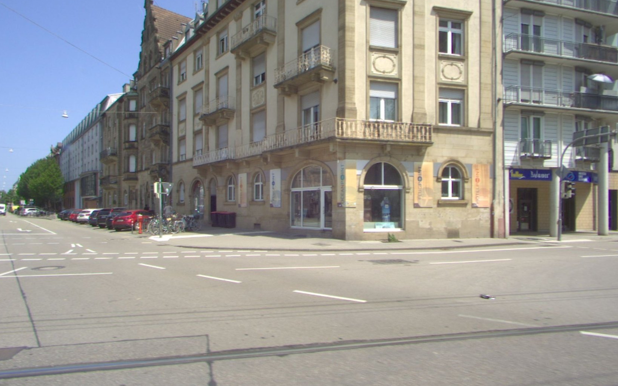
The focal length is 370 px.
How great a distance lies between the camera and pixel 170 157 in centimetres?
3540

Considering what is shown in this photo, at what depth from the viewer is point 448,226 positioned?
19.3m

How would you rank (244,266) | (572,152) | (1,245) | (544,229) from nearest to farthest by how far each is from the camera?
(244,266), (1,245), (572,152), (544,229)

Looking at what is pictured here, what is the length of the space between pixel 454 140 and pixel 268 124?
1086 cm

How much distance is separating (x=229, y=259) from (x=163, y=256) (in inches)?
96.5

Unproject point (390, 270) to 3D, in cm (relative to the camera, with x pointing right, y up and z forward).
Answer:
(213, -196, 967)

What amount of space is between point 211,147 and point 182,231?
819 cm

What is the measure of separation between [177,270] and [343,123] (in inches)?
426

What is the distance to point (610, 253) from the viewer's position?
1408cm

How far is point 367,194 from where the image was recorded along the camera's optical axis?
71.5 ft

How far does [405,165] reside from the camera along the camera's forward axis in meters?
18.7

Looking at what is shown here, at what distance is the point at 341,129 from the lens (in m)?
17.6

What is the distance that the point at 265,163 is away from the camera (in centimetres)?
2288

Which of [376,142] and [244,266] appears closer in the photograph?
[244,266]

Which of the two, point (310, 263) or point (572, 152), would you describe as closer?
point (310, 263)

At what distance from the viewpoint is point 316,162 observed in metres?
19.4

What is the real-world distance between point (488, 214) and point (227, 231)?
1487cm

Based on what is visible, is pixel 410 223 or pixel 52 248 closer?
pixel 52 248

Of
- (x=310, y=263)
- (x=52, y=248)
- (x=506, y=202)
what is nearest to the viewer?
(x=310, y=263)

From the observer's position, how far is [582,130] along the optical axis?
22.6m

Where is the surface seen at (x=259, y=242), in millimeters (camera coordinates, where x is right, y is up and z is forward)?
(-2269, -2189, 16706)

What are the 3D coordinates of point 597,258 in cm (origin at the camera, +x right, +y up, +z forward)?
(970, -213, 1268)

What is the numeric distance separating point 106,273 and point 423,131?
15.2 metres
